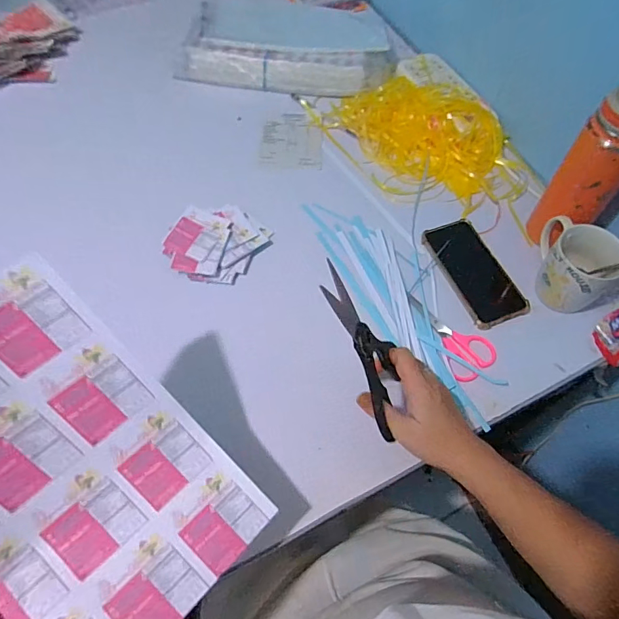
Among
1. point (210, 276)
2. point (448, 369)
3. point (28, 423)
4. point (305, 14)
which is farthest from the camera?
point (305, 14)

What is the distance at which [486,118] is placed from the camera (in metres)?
0.68

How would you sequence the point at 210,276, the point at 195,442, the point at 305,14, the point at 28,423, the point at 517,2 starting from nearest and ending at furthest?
the point at 28,423, the point at 195,442, the point at 210,276, the point at 517,2, the point at 305,14

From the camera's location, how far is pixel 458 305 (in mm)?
550

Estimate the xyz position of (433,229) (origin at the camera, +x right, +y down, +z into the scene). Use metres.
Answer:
(0.180, -0.116, 0.611)

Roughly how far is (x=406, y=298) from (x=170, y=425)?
0.32 metres

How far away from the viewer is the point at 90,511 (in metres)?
0.36

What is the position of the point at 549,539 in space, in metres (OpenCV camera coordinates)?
(0.214, 0.205, 0.355)

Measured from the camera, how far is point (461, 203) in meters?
0.65

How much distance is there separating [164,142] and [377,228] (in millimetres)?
346

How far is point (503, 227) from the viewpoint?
619 millimetres

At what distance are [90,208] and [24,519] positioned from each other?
1.245 feet

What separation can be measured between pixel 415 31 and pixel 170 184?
54.9cm

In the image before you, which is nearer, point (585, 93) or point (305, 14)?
point (585, 93)

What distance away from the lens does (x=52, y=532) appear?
34.7 cm

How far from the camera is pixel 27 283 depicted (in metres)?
0.35

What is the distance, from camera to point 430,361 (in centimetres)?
51.0

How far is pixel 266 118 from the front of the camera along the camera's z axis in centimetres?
74.2

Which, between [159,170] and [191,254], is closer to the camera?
[191,254]

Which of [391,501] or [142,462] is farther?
[391,501]

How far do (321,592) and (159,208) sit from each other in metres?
0.54

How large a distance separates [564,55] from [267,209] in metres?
0.48

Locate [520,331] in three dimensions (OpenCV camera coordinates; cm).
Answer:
(27.2, 2.8, 52.8)
